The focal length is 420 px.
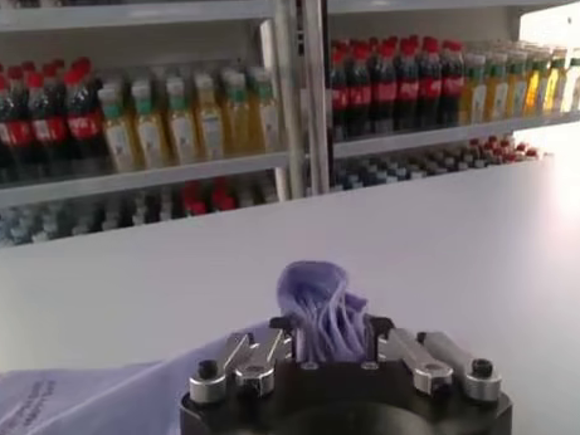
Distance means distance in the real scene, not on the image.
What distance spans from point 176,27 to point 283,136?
487 millimetres

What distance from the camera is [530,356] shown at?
0.922 feet

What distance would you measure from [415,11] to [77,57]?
1.068 meters

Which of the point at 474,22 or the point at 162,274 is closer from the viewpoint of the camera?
the point at 162,274

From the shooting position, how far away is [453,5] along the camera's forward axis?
1077 millimetres

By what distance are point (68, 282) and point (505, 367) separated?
1.302 ft

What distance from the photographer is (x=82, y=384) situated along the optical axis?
283mm

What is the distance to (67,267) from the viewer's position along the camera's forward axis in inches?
17.68

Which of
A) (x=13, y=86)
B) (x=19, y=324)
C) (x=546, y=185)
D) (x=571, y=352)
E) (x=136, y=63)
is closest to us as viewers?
(x=571, y=352)

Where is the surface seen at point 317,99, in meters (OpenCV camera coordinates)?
(0.064, -0.267, 0.945)

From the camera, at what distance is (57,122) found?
936 millimetres

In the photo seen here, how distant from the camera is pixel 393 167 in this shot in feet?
4.259

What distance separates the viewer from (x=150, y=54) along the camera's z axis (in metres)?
1.231

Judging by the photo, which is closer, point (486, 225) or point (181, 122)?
point (486, 225)

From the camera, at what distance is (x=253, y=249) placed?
456 millimetres

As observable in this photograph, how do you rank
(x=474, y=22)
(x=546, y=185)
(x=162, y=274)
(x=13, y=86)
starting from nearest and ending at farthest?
(x=162, y=274) < (x=546, y=185) < (x=13, y=86) < (x=474, y=22)

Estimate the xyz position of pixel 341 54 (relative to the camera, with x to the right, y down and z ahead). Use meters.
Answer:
(0.133, -0.415, 1.060)

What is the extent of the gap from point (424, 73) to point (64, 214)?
1.060m

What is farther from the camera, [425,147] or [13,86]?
[425,147]

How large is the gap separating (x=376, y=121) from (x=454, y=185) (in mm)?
600

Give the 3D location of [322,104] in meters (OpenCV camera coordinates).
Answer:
(0.076, -0.256, 0.949)

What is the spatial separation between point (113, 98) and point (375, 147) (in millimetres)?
665

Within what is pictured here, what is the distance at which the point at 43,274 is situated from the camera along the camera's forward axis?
0.439m
